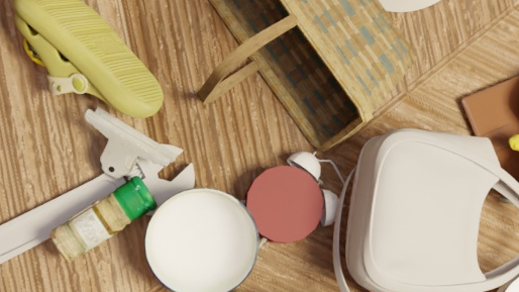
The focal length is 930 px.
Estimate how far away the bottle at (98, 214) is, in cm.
96.4
